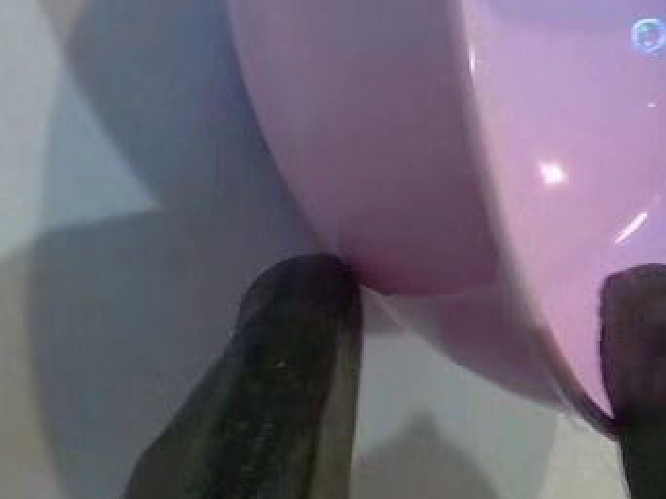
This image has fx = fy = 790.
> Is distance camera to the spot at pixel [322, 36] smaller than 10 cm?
yes
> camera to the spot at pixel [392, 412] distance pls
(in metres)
~0.137 m
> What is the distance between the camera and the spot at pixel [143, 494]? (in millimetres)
~65 mm
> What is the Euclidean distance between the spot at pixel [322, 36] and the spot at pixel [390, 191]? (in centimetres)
~1.6 cm
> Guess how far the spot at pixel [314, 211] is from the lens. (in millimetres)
~99 mm
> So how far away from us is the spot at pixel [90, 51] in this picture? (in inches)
~4.0 in
